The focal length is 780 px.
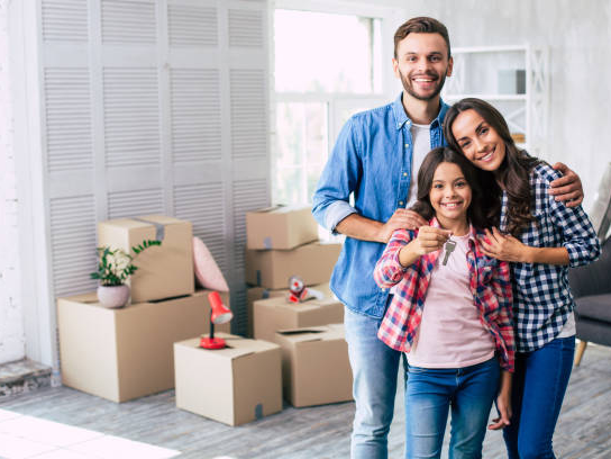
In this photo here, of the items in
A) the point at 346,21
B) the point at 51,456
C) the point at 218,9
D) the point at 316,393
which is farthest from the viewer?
the point at 346,21

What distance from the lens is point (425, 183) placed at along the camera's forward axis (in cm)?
196

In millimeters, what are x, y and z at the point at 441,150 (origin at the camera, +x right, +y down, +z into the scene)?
(342, -198, 1958)

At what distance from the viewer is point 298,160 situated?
5285mm

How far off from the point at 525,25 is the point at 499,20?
207mm

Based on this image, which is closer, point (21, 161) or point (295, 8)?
point (21, 161)

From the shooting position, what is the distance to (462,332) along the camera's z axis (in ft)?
6.33

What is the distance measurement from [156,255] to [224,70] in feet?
4.16

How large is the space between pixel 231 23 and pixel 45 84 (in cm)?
123

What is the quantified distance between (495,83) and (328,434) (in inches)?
130

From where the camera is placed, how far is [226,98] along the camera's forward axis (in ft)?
15.0

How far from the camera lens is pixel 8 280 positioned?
3988 mm

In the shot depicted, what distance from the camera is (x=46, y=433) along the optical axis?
3330 mm

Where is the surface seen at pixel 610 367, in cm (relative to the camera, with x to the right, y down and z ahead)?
(163, 73, 418)

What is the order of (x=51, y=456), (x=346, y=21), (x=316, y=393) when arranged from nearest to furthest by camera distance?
1. (x=51, y=456)
2. (x=316, y=393)
3. (x=346, y=21)

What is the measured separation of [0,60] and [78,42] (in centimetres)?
40

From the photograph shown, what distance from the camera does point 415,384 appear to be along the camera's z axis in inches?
76.3

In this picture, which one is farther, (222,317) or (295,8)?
(295,8)

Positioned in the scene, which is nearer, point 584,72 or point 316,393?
point 316,393

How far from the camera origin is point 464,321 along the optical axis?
193 centimetres

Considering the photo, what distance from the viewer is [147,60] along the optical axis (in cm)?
418

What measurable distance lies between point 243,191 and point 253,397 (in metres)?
1.59

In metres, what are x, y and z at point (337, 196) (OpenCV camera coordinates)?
(0.09, -0.09, 2.09)
